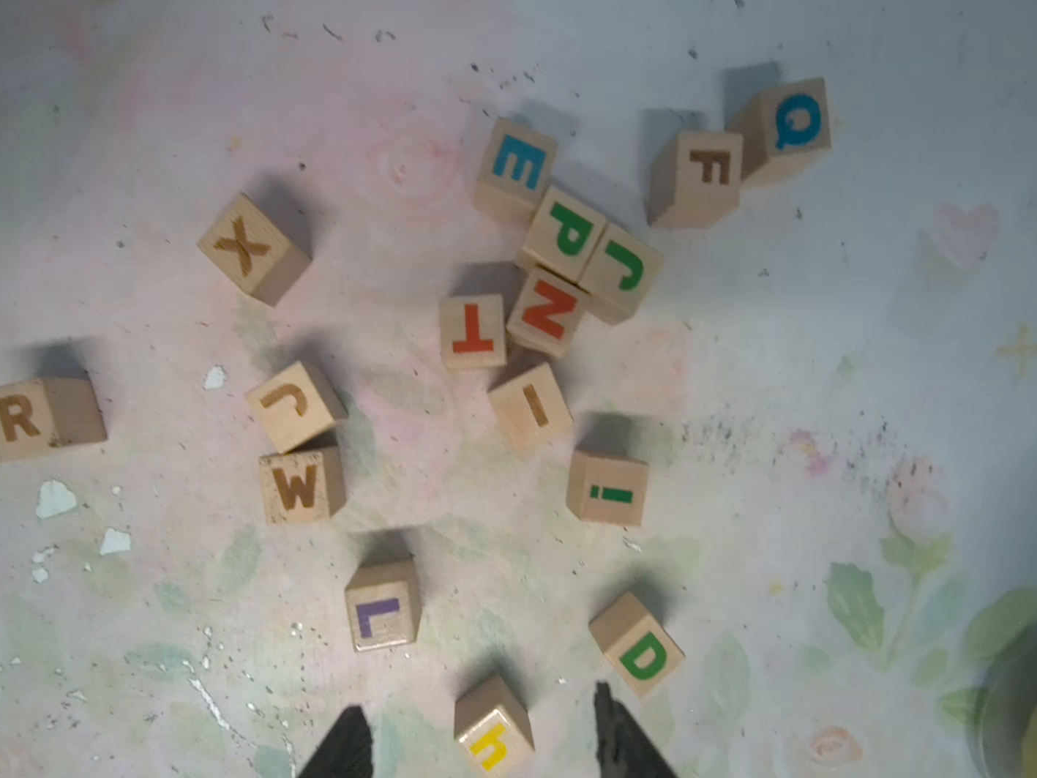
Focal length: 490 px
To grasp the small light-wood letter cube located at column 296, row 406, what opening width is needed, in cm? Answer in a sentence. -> To fit around the small light-wood letter cube located at column 296, row 406, the fingers should spread 3.5 cm.
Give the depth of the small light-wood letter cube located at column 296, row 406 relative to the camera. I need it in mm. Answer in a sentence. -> Relative to the camera, the small light-wood letter cube located at column 296, row 406 sits at a depth of 225 mm.
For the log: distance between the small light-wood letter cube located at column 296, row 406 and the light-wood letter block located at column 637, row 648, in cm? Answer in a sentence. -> Measured point to point, the small light-wood letter cube located at column 296, row 406 and the light-wood letter block located at column 637, row 648 are 19.3 cm apart.
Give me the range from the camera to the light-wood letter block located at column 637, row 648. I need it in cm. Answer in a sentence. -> Measured from the camera, the light-wood letter block located at column 637, row 648 is 23.8 cm away.
